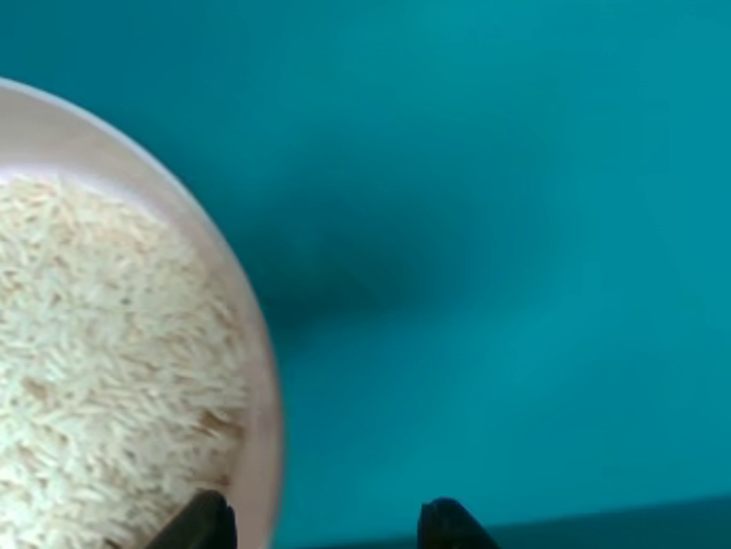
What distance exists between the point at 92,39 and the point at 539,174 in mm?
107

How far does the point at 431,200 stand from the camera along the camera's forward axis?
0.161 meters

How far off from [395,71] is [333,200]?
0.033 metres

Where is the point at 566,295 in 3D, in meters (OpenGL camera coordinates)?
(0.047, -0.005, -0.163)

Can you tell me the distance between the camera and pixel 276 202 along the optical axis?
15.9 centimetres

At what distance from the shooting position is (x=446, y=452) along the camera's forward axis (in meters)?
0.164

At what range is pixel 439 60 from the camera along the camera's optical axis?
0.521ft

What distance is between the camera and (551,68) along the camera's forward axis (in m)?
0.160

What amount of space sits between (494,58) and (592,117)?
0.026m

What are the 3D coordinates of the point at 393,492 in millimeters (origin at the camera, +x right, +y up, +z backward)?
(6, -52, -164)

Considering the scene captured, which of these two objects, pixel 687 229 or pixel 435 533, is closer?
pixel 435 533

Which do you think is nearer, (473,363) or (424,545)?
(424,545)

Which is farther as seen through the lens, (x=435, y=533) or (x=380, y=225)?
(x=380, y=225)

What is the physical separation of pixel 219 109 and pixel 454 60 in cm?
5.5

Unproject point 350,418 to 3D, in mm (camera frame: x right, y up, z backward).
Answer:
(-4, -34, -163)

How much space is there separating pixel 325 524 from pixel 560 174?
99mm

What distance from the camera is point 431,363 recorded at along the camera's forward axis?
0.535 feet

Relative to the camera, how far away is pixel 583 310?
0.164 metres

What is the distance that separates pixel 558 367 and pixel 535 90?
0.065 meters

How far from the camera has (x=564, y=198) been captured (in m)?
0.162

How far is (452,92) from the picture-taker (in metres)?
0.159
